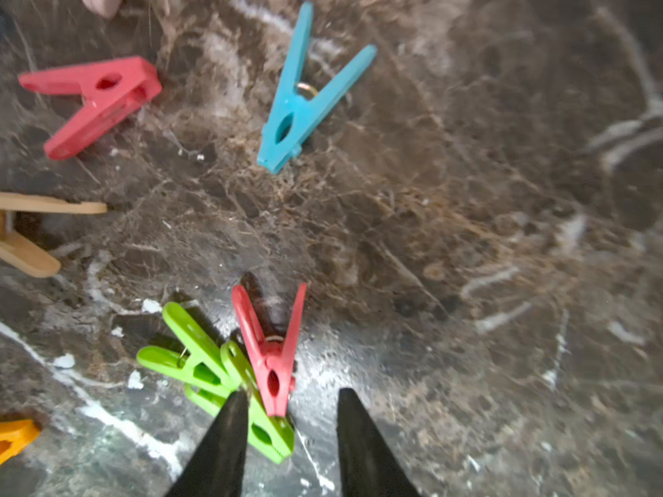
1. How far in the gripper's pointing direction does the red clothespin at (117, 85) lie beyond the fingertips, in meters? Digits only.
0.060
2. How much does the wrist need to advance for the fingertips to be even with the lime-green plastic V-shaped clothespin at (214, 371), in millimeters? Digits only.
27
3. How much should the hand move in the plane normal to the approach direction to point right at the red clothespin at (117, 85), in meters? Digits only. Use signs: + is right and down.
[-0.069, -0.092]
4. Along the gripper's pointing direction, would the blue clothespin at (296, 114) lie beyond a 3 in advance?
No.
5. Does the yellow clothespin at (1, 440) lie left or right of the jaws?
left
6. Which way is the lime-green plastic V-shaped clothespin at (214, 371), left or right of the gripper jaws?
left
